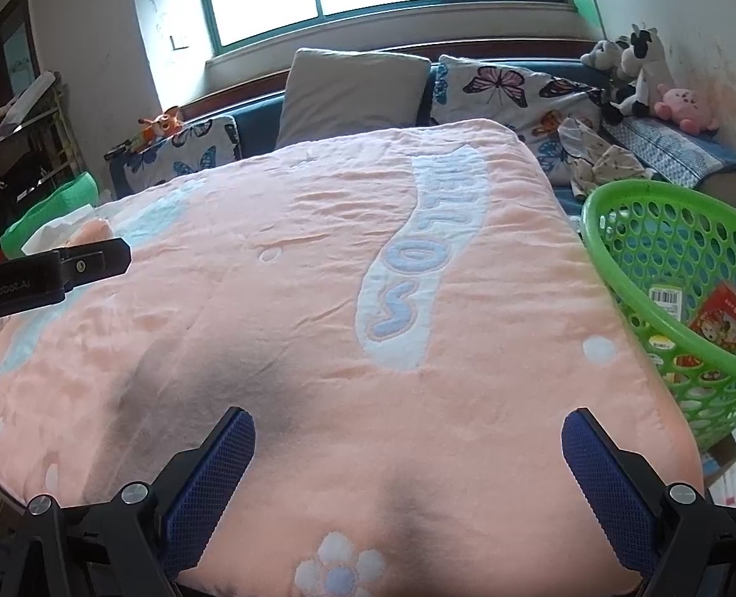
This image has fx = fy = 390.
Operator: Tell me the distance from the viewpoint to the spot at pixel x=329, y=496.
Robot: Roughly 0.167 metres
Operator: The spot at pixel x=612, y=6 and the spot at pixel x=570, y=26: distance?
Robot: Roughly 0.555 metres
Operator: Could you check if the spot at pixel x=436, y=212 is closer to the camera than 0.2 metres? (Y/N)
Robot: N
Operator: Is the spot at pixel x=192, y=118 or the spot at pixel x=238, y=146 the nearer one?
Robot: The spot at pixel x=238, y=146
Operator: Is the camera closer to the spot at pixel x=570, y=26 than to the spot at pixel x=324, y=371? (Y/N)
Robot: N
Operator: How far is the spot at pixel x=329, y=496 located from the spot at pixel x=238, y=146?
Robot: Roughly 1.461 metres
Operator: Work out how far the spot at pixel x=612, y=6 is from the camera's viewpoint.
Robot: Roughly 0.982 metres
